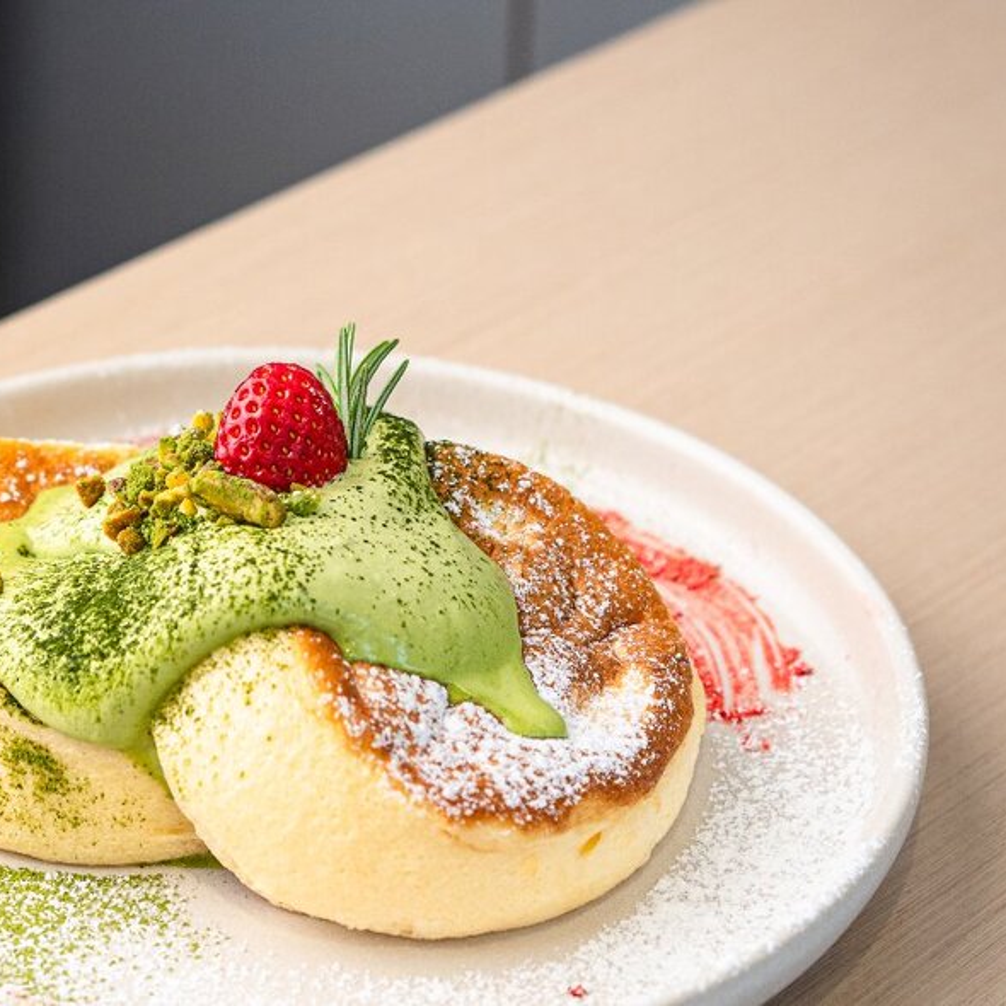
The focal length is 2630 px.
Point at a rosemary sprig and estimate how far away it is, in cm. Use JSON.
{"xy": [357, 386], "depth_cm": 57.4}
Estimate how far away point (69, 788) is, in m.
0.520
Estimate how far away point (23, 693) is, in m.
0.521
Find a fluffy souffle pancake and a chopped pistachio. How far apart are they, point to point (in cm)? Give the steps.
Fluffy souffle pancake: at (437, 766), depth ≈ 50.2 cm
Chopped pistachio: at (239, 498), depth ≈ 52.9 cm
Offset in the image plane ≈ 6.4 cm
Depth offset = 52.9 - 50.2 = 2.7 cm
Straight-line distance = sqrt(offset in the image plane^2 + depth offset^2) = sqrt(6.4^2 + 2.7^2) = 6.9 cm
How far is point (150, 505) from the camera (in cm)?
54.2
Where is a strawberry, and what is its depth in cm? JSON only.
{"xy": [282, 430], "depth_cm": 53.8}
